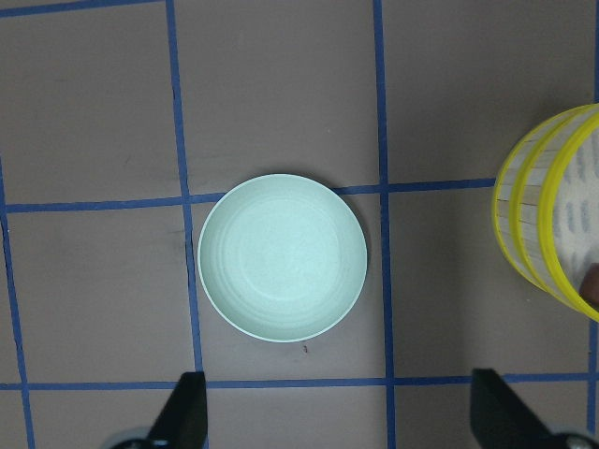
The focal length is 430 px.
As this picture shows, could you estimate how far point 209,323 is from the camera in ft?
1.811

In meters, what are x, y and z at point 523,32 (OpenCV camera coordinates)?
(0.249, -0.219, 0.487)

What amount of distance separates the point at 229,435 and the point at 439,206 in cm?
39.6

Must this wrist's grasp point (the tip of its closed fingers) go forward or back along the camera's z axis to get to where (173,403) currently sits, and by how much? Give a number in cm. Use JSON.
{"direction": "back", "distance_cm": 3.5}

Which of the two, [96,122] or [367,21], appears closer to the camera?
[367,21]

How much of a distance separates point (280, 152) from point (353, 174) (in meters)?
0.091

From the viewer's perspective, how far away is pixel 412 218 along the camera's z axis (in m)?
0.518

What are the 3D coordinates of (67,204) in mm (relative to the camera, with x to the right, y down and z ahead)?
(-297, -28, 551)

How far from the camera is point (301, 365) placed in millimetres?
548

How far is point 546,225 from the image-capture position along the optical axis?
38.4cm

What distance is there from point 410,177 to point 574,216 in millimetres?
172

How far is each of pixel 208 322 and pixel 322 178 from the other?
232 millimetres

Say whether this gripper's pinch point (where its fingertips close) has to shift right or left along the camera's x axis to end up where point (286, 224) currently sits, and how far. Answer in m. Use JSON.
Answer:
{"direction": "left", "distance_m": 0.031}

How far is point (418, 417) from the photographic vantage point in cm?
54.3

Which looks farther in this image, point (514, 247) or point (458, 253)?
point (458, 253)

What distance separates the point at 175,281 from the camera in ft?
1.804

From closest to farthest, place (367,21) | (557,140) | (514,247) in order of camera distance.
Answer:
(557,140) → (514,247) → (367,21)

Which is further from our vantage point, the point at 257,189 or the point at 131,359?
the point at 131,359

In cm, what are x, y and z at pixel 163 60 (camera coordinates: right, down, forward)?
(-16.7, -20.0, 52.3)

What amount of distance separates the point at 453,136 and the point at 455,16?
134 mm

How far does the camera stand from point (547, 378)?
52.5 centimetres

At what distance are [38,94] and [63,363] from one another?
0.349 m

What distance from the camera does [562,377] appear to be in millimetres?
524

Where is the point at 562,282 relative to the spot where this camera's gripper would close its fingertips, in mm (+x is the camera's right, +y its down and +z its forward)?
(222, -6, 230)

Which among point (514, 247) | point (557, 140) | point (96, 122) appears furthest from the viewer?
point (96, 122)

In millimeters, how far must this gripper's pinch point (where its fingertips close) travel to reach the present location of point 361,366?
404

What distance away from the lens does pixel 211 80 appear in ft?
1.709
